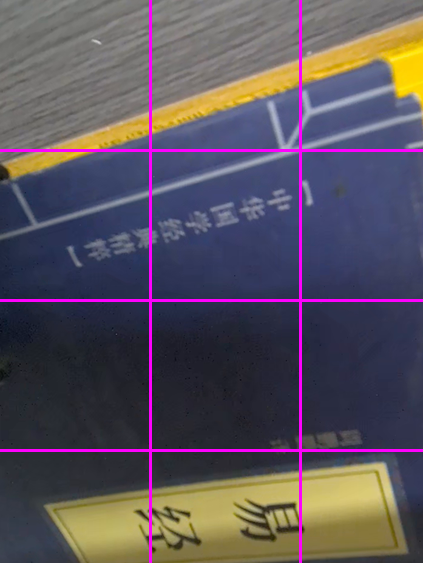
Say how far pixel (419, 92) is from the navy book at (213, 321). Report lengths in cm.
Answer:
7.5 centimeters
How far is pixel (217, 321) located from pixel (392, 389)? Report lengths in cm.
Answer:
4.3 centimeters
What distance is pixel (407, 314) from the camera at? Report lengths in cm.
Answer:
8.9 centimeters
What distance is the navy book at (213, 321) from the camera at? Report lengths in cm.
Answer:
9.5 centimeters
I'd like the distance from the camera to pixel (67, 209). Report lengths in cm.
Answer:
8.6 centimeters
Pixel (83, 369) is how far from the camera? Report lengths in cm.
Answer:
10.4 centimeters
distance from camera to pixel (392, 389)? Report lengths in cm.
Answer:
9.7 centimeters
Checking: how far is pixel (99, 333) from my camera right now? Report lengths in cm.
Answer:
9.9 centimeters
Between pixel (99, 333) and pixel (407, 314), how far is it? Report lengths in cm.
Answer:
6.7 centimeters
